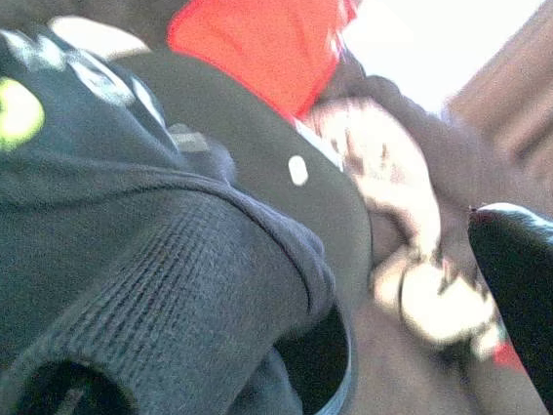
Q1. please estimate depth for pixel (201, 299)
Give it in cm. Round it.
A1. 6

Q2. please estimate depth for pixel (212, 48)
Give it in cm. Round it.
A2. 88

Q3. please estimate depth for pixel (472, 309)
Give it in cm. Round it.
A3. 87

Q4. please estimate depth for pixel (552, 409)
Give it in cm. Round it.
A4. 7

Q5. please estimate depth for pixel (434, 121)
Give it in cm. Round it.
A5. 107

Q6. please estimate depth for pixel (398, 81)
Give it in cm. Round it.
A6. 111

